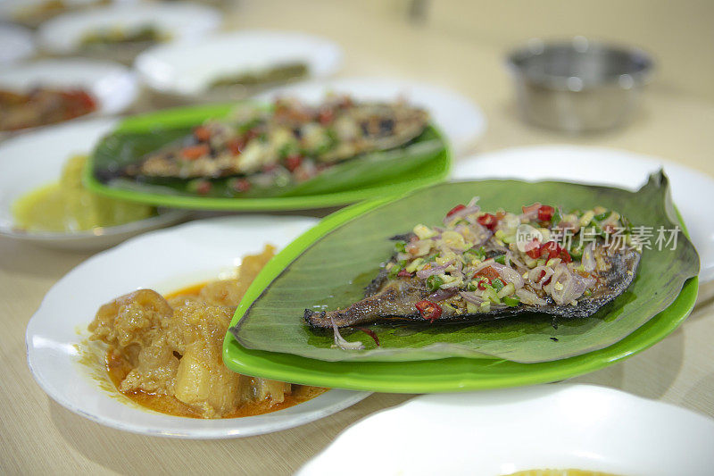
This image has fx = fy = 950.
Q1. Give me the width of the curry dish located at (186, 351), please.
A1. 12.8 cm.

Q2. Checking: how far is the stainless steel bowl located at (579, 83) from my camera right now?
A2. 83.0 cm.

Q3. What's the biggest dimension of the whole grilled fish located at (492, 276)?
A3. 18.5 cm.

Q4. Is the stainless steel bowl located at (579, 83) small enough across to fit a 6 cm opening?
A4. No.

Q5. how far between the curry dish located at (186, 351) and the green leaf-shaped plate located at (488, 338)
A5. 16.2 cm.

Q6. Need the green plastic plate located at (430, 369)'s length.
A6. 22.8 cm.

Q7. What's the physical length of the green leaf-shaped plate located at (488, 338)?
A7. 25.1 cm.

